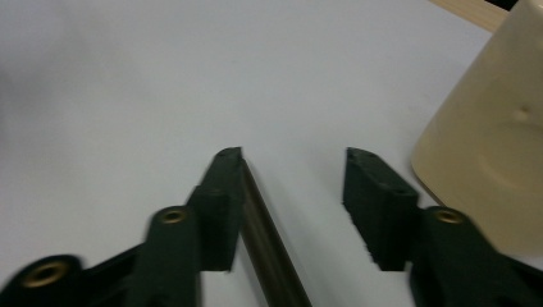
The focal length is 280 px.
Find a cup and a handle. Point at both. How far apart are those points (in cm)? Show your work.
Cup: pixel (492, 147), depth ≈ 12.1 cm
Handle: pixel (269, 250), depth ≈ 13.8 cm
Gap across the image ≈ 11.0 cm
Depth gap = 13.8 − 12.1 = 1.7 cm
Total distance = √(gap across the image² + depth gap²) = √(11.0² + 1.7²) = 11.1 cm
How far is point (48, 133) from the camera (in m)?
0.20
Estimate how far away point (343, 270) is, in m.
0.15
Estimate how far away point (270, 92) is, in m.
0.22
